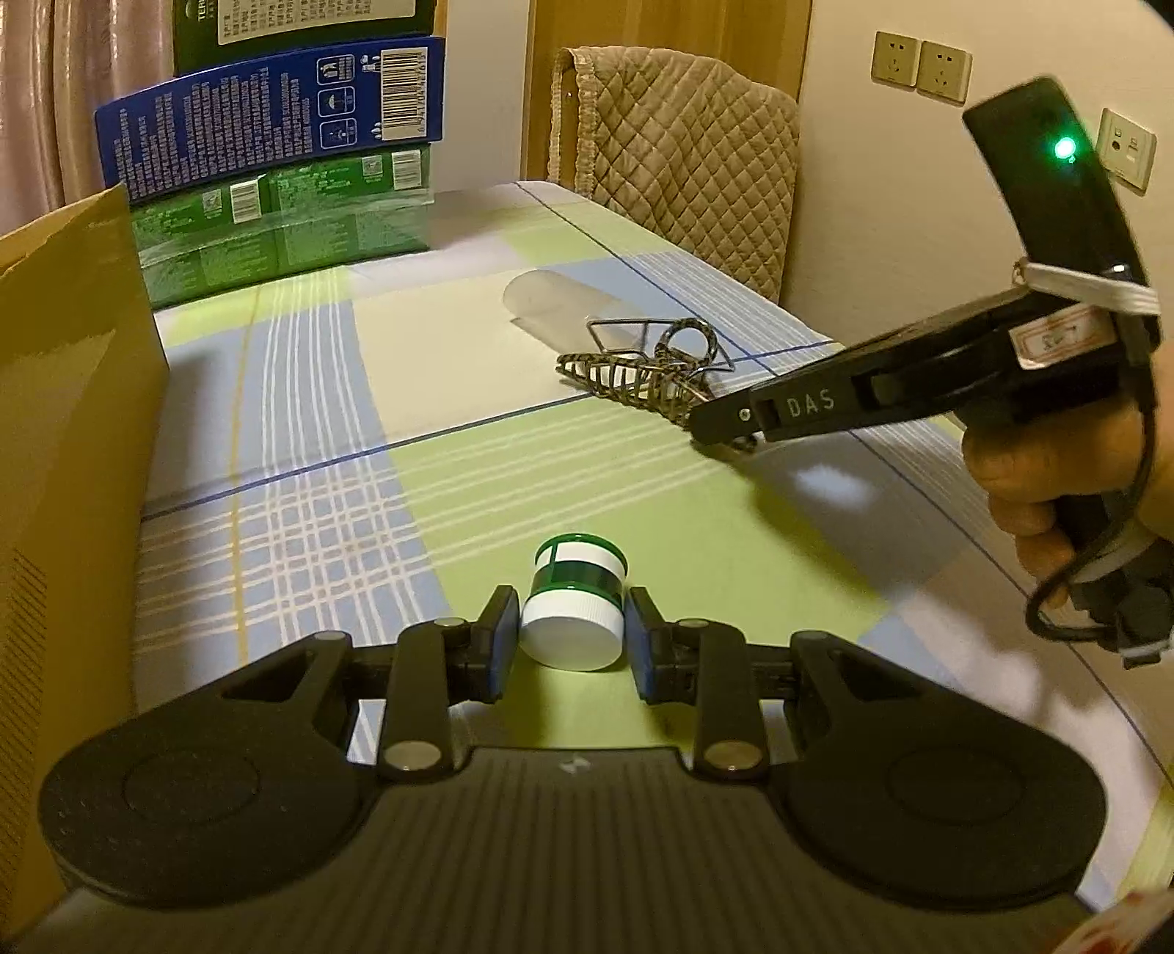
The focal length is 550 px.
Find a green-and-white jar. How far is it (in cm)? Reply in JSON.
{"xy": [572, 614], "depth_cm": 13.5}
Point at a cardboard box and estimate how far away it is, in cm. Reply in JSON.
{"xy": [218, 124], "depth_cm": 27.9}
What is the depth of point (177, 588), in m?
0.17
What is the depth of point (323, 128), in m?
0.32
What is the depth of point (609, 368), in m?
0.29
